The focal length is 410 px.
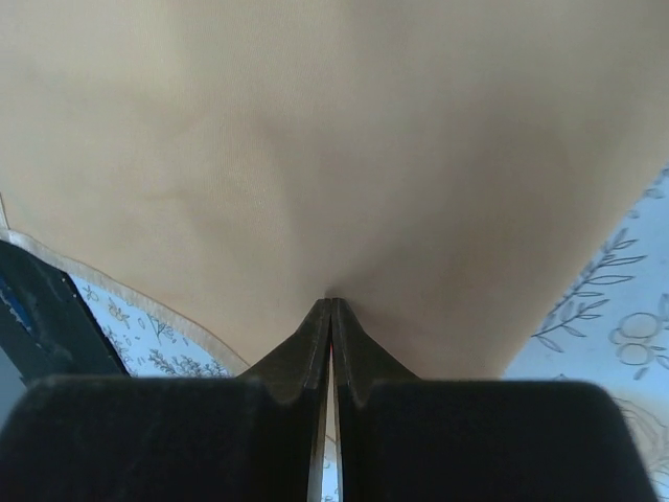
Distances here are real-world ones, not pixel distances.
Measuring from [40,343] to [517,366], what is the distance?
290 mm

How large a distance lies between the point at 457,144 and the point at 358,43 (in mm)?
37

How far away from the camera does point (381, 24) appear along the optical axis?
101 mm

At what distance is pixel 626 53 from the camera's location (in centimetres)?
8.5

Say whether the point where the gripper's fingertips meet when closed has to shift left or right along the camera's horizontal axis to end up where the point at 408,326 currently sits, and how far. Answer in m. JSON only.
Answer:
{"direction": "right", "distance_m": 0.027}

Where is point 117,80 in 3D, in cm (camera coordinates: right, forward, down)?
(-7.4, 13.9, -6.0)

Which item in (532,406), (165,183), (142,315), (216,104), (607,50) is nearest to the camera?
(532,406)

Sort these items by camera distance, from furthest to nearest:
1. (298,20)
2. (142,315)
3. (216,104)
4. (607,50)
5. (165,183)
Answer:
1. (142,315)
2. (165,183)
3. (216,104)
4. (298,20)
5. (607,50)

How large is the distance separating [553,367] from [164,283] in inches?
6.25

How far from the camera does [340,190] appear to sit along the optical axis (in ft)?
0.42

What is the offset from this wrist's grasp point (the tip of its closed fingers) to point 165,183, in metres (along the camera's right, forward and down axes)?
(-0.063, 0.005, -0.046)

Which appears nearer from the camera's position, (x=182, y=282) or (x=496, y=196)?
(x=496, y=196)

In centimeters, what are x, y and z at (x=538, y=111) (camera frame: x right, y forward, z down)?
(4.9, 9.7, -3.4)

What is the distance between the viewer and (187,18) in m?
0.12

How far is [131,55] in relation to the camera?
13.2cm

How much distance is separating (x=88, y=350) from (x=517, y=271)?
0.25 m

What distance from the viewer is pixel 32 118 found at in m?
0.16

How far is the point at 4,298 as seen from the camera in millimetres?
251

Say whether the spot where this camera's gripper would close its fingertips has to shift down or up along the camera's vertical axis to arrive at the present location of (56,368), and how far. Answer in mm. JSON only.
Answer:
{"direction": "down", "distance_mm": 58}

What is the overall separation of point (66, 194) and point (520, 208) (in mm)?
184

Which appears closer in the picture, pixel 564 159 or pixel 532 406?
pixel 532 406

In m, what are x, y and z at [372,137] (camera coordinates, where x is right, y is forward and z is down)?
(0.011, 0.116, -0.033)

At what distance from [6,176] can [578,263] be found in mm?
236

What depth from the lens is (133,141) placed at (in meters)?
0.15

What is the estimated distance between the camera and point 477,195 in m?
0.11

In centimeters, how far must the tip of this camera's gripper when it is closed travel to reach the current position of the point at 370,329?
1.7
